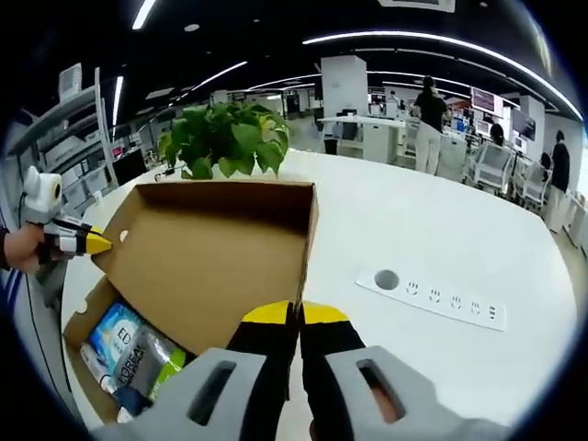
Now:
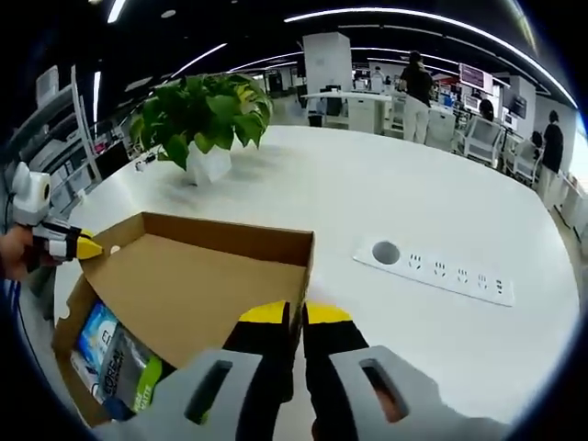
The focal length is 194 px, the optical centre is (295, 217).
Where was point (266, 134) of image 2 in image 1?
[285, 161]
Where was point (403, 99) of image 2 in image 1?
[417, 125]
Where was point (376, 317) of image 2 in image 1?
[372, 335]
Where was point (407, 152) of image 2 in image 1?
[416, 183]
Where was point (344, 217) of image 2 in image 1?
[351, 245]
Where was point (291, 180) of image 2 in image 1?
hidden
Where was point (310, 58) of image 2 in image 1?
[327, 80]
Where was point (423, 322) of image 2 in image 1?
[414, 341]
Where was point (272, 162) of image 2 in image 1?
hidden
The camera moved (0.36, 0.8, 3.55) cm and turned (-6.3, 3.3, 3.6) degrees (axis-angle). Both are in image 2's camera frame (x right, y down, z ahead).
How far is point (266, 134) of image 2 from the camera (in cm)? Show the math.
In image 1: (285, 161)
Lens distortion: small
Corrected for the turn = (285, 161) rotated by (6.3, -3.3, -3.6) degrees = (269, 138)
Shift in y = 138 - 134 = 4 px, too small to triangulate
Depth by eye ≈ 77.8 cm
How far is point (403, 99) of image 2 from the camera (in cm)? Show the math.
In image 1: (417, 125)
Lens distortion: too large to triangulate
Depth by eye ≈ 185.3 cm
